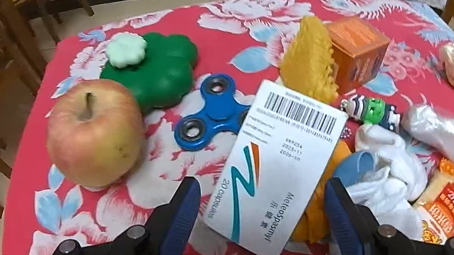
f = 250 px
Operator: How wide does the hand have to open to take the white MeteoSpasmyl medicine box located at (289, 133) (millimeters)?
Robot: 48 millimetres
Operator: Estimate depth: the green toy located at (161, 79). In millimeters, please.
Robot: 188 millimetres
